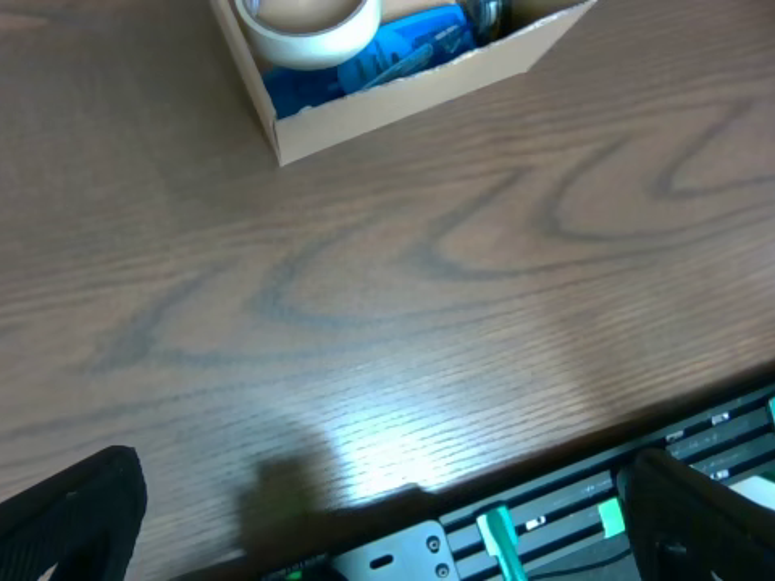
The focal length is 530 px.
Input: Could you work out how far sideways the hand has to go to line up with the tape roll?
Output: left 4.0 cm
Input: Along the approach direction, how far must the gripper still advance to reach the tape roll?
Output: 27.6 cm
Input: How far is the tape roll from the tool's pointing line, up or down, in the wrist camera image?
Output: up 6.5 cm
